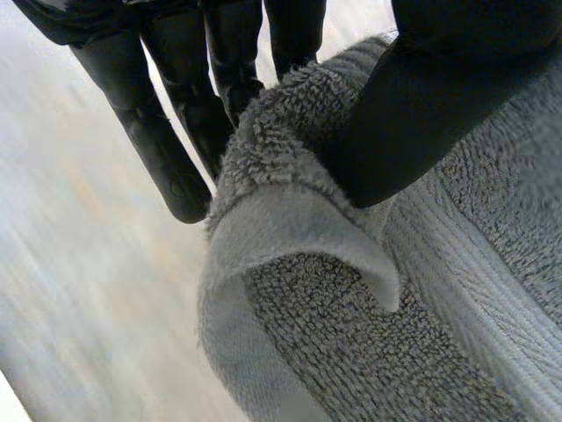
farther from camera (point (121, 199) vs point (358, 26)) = point (358, 26)
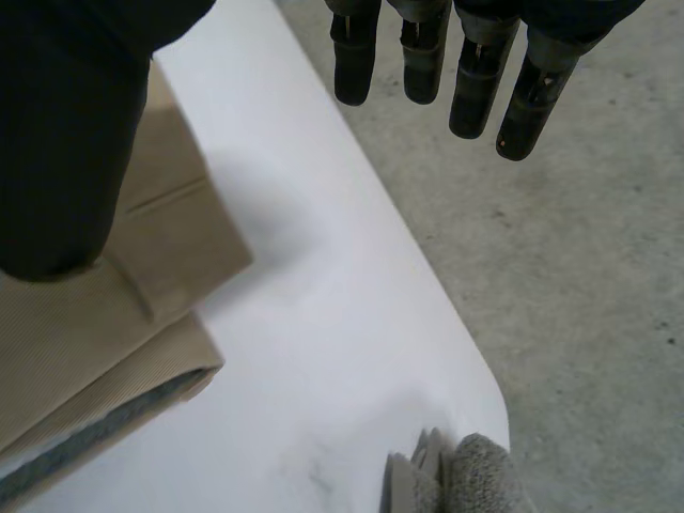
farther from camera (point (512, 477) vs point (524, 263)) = point (524, 263)
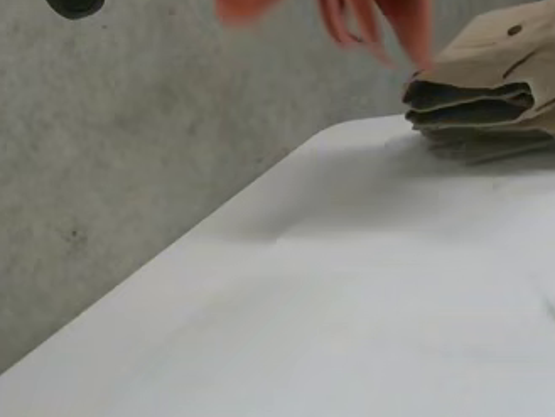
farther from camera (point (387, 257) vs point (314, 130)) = point (314, 130)
